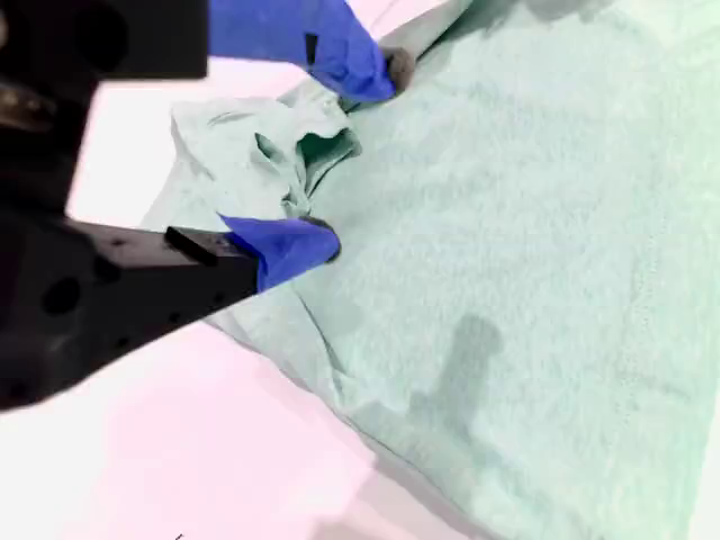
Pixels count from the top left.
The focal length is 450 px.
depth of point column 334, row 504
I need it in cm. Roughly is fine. Approx. 15 centimeters.
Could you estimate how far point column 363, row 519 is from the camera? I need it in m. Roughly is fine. Approx. 0.14 meters.
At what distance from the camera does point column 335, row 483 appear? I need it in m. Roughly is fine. Approx. 0.15 meters.
